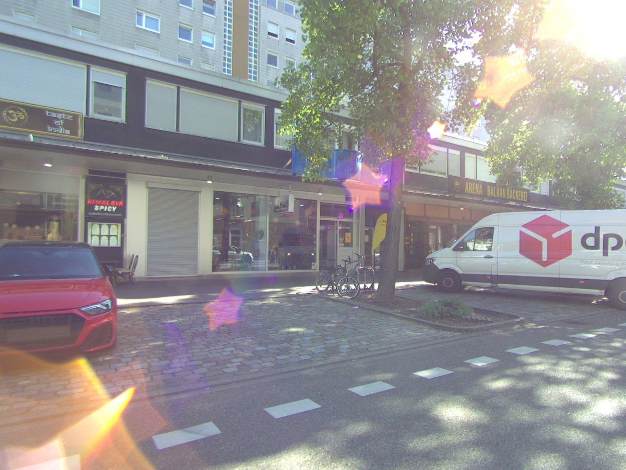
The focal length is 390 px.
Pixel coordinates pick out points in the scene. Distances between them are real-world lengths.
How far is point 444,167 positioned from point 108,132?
640 inches

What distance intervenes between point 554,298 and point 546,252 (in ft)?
4.13

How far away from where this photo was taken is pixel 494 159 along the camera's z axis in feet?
55.9

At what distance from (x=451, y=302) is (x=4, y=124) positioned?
36.3 feet

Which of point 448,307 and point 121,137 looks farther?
point 121,137

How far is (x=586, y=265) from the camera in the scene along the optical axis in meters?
10.4

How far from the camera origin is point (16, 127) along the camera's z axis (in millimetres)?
9253

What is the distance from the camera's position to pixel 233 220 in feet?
115

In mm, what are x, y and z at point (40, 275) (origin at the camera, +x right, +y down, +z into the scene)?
(-3649, 517, 5170)

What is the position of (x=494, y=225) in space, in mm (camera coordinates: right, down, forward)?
(5548, -268, 11755)

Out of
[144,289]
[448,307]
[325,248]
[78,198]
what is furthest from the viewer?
[325,248]

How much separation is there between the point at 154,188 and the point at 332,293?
7074 millimetres

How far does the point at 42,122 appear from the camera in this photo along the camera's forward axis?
9592mm

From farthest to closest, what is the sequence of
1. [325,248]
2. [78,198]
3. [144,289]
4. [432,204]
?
[432,204]
[325,248]
[78,198]
[144,289]

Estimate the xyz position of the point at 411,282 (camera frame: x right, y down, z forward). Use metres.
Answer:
(3.50, 1.60, 13.64)

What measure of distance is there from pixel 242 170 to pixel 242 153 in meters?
2.43

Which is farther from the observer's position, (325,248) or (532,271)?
(325,248)

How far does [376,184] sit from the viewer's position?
608 inches

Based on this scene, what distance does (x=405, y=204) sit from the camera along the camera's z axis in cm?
1936

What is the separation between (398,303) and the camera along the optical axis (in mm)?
9204

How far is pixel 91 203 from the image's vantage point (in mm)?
11852

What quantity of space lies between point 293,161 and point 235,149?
2569 millimetres

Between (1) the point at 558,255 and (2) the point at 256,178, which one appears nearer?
(1) the point at 558,255
